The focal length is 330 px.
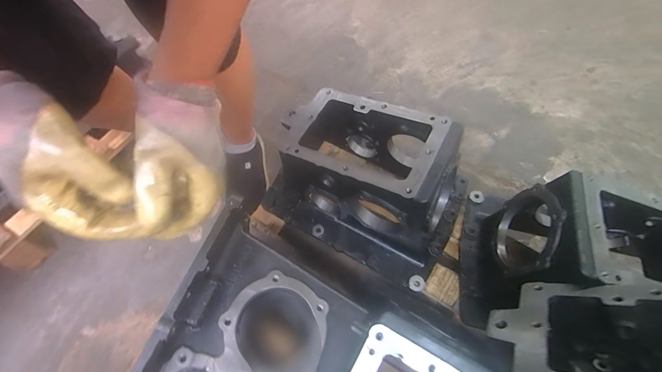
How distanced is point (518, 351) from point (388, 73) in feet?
2.883

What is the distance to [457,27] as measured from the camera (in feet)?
3.826

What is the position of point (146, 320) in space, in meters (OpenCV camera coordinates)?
(-0.428, 0.313, 0.761)

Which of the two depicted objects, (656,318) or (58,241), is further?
(58,241)

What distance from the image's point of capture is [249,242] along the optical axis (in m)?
0.474

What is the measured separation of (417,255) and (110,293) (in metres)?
0.730

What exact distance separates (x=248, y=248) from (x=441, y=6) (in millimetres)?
1219

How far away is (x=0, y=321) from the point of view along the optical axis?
2.538ft

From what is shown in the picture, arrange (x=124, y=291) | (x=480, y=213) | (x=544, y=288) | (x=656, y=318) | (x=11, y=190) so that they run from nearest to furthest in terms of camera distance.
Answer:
(x=11, y=190)
(x=656, y=318)
(x=544, y=288)
(x=480, y=213)
(x=124, y=291)

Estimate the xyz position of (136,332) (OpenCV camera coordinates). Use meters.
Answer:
(-0.442, 0.335, 0.747)

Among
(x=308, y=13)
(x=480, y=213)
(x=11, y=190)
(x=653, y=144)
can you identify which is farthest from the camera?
(x=308, y=13)

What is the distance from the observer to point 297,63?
1.119m

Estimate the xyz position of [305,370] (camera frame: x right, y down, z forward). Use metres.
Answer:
(-0.032, 0.226, 0.403)

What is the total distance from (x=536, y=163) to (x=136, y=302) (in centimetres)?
109.1

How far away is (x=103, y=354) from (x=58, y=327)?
141 millimetres

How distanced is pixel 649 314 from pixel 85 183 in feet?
1.952

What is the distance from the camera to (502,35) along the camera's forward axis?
1.119m

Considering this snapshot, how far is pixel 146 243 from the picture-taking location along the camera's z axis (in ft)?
2.751

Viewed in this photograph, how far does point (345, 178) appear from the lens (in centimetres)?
52.5

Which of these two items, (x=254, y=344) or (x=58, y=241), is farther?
(x=58, y=241)

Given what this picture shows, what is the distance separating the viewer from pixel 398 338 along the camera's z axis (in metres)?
0.393

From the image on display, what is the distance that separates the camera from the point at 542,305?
0.421 metres

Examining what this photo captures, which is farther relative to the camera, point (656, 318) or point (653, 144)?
point (653, 144)
